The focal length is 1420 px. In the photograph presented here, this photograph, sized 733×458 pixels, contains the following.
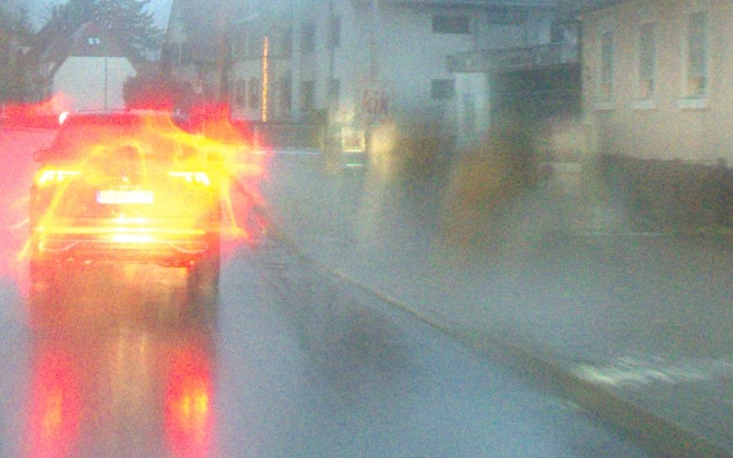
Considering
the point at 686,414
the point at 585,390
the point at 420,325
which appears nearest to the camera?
the point at 686,414

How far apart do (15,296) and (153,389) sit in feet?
4.70

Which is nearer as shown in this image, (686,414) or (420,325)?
(686,414)

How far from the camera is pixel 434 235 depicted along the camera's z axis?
724 inches

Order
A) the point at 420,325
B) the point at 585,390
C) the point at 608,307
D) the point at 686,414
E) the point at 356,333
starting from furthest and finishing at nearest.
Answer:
1. the point at 356,333
2. the point at 608,307
3. the point at 420,325
4. the point at 585,390
5. the point at 686,414

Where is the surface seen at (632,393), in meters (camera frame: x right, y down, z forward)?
(1.42, 0.84, 7.93)

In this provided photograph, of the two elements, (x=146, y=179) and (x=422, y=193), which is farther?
(x=422, y=193)

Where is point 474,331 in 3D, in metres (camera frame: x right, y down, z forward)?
(0.78, 0.71, 10.65)

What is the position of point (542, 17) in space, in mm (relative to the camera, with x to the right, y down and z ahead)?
(8093, -9379, 66574)

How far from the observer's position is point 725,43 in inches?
796

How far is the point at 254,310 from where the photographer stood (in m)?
12.3

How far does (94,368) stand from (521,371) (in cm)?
439

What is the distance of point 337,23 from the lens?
67.2 metres

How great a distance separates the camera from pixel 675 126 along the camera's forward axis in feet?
73.3

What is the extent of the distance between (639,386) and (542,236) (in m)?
10.7

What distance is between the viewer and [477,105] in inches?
2151

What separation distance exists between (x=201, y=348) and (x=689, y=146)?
11.5m

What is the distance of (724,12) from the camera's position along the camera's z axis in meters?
20.3

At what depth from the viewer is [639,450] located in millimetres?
7011

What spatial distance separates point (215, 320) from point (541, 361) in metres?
4.08

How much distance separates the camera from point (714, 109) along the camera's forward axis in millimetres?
20630

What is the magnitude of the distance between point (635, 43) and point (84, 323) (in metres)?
14.6
